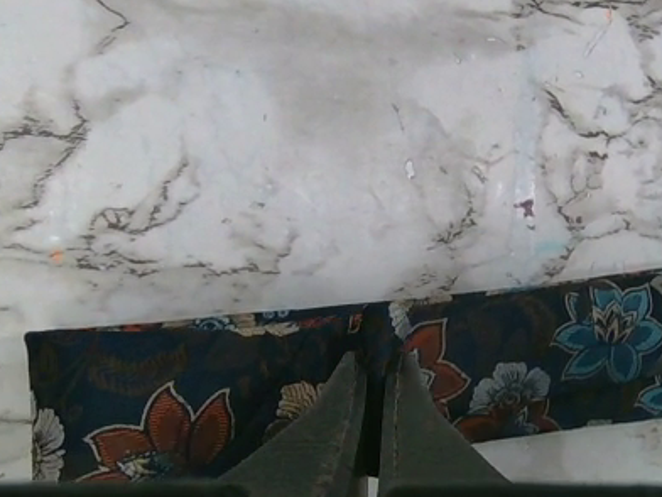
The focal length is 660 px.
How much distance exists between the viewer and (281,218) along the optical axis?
175 millimetres

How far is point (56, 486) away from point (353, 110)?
15.5cm

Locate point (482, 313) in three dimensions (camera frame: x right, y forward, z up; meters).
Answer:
(0.041, 0.174, -0.017)

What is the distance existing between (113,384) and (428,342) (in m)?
0.075

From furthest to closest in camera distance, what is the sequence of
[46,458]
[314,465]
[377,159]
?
[377,159], [46,458], [314,465]

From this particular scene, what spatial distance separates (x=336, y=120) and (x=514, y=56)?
0.059 metres

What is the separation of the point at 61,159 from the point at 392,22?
0.303 ft

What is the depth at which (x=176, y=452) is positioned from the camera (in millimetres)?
138

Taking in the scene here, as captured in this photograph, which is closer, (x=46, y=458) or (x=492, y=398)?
(x=46, y=458)

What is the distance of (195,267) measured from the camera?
0.169 m

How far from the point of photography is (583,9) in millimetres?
201

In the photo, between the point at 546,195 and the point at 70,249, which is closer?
the point at 70,249

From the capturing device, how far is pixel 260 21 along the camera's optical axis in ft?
0.578

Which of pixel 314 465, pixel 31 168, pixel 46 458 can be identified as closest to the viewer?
pixel 314 465

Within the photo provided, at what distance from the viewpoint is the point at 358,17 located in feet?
0.599

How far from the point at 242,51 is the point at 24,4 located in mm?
49

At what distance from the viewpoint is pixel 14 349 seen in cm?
15.8

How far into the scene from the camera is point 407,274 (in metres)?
0.183

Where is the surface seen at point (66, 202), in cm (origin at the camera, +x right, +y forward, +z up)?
(-6.1, 16.3, 1.1)

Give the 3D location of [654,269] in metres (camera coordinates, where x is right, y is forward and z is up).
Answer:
(0.105, 0.204, -0.007)

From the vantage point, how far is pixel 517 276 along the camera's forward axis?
192 millimetres

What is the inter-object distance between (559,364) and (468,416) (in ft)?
0.098
